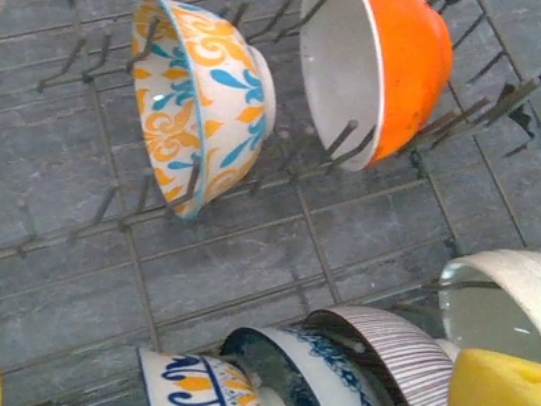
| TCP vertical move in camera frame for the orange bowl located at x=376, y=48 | Up. |
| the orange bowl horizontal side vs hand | Right. |
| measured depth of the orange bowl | 9.3in. |
